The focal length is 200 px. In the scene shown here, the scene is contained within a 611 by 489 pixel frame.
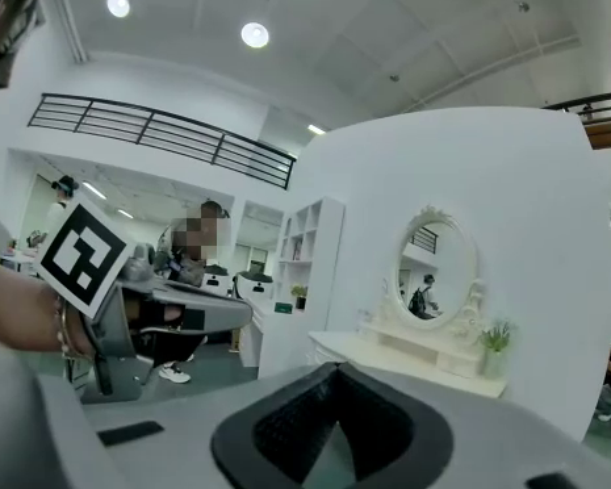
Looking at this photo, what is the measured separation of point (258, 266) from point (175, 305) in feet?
18.395

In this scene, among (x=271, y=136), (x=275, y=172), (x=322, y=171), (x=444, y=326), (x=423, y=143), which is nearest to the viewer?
(x=444, y=326)

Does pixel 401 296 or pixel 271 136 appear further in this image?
pixel 271 136

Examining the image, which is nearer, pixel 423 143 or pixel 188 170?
pixel 423 143

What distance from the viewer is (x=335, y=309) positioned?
66.45 inches

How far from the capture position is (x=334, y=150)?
8.631 feet

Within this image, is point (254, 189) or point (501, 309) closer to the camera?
point (501, 309)

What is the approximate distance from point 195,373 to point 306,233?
5.960 feet

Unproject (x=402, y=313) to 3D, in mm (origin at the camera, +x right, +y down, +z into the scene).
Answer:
(567, 403, 1021)

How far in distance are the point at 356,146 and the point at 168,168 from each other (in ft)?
10.461

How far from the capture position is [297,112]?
4.304 m

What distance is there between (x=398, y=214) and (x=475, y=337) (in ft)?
3.067

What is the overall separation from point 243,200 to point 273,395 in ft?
12.768

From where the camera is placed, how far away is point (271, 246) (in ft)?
18.240

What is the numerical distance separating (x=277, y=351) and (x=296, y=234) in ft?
4.241

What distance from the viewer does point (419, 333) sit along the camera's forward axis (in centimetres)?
88.1

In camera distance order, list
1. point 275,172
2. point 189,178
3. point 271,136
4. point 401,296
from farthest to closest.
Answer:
point 271,136
point 275,172
point 189,178
point 401,296

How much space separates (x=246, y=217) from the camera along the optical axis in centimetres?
494.1

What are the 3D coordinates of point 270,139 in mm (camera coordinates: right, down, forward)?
(-890, -2496, 4558)

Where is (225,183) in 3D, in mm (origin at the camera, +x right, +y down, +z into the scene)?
(-1485, -1131, 3578)

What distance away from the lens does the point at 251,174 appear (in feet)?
12.565

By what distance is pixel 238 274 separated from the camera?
3.082 m

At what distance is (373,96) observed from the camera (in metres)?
4.433
